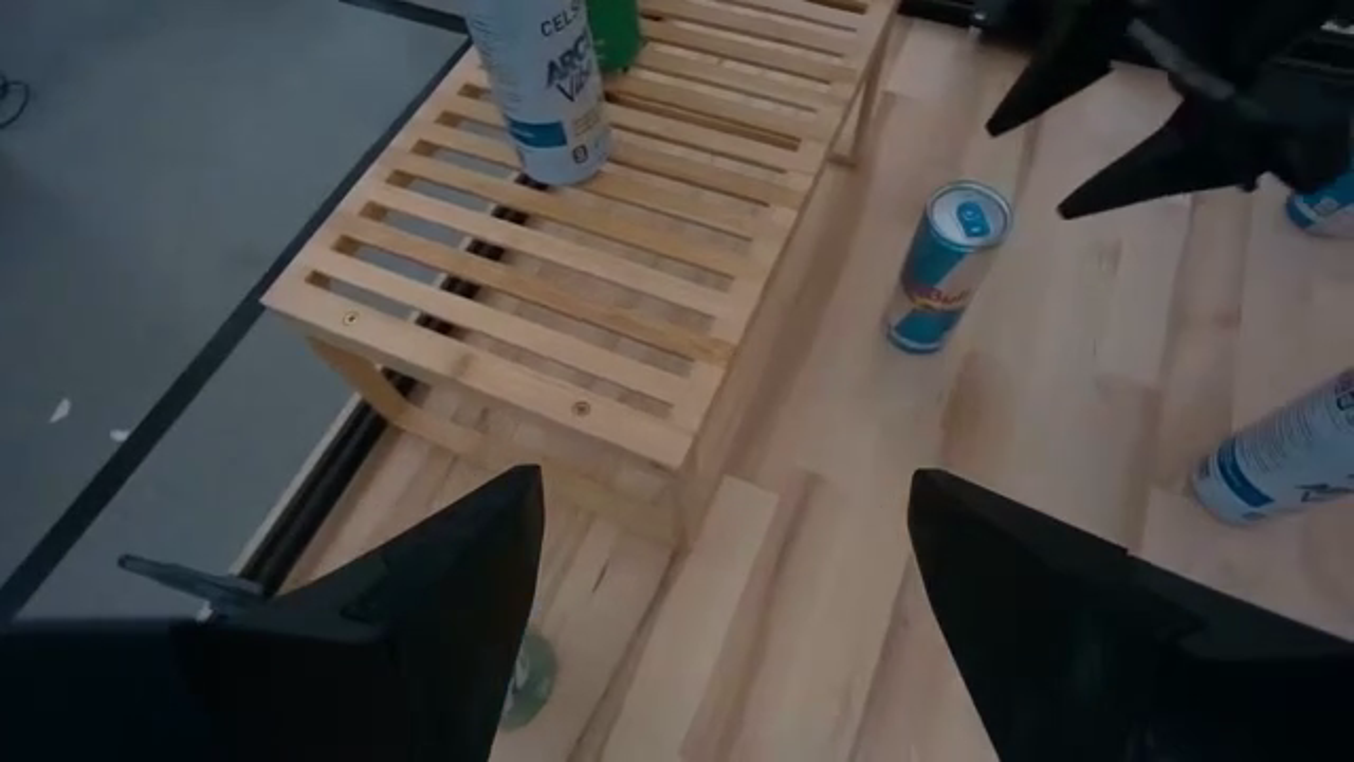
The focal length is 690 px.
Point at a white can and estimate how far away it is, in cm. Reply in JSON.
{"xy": [1281, 466], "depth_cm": 39.5}
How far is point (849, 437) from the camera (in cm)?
50.0
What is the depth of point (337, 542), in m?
0.48
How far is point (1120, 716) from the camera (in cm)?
6.6
